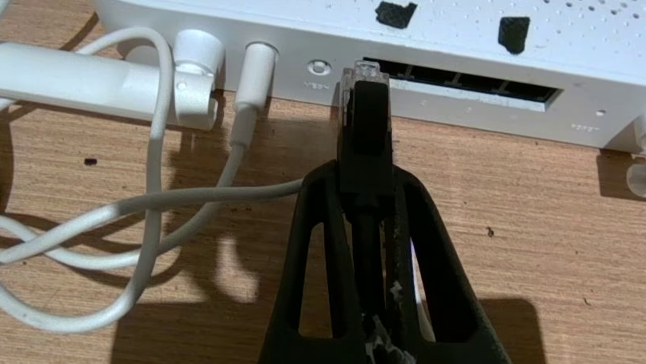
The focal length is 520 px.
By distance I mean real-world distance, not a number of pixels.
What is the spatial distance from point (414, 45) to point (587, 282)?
82 millimetres

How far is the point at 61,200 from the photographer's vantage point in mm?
141

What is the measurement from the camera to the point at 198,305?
0.132 meters

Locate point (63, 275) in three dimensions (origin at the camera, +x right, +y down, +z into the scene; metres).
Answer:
(-0.068, 0.024, 0.133)

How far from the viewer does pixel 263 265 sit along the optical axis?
13.9 cm

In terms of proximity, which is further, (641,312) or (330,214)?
(641,312)

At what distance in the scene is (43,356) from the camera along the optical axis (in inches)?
4.89

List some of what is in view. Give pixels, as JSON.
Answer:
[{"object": "ethernet cable", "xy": [365, 72]}]

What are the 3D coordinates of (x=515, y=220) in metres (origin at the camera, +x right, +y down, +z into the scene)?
(0.056, 0.011, 0.151)

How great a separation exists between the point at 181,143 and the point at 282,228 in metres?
0.040

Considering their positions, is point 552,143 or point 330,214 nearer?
point 330,214

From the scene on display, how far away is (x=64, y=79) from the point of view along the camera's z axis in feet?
0.421

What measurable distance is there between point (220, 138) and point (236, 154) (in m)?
0.027

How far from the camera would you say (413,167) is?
0.155m

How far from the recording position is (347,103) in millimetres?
116

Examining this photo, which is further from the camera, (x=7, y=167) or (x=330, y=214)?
(x=7, y=167)

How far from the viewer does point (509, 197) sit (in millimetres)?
154

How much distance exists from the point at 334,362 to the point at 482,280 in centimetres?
7.8
